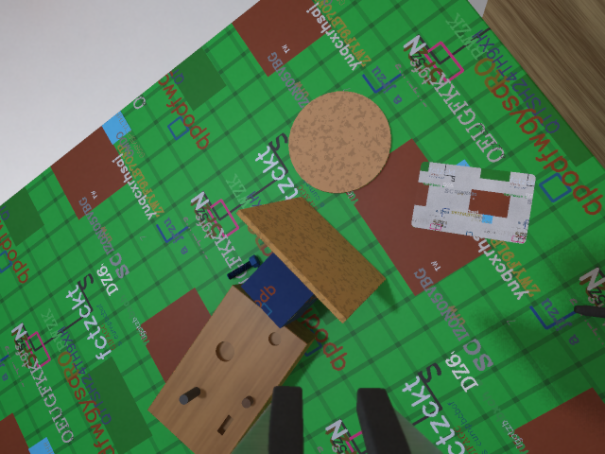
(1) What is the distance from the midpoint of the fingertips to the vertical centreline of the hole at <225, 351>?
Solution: 12.6 centimetres
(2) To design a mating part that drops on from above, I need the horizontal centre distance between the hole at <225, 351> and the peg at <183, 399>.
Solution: 4.0 centimetres
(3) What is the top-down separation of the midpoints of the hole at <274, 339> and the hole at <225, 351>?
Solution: 4.2 centimetres
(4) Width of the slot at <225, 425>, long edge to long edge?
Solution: 0.6 centimetres
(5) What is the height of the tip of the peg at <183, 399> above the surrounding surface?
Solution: 2.1 centimetres
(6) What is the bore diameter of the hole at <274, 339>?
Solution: 1.0 centimetres
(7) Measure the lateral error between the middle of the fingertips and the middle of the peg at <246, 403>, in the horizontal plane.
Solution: 12.4 centimetres
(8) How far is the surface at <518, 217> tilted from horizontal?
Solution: 0°
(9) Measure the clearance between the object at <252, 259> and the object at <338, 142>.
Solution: 7.6 centimetres
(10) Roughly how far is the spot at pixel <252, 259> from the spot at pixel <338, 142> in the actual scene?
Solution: 12.3 centimetres
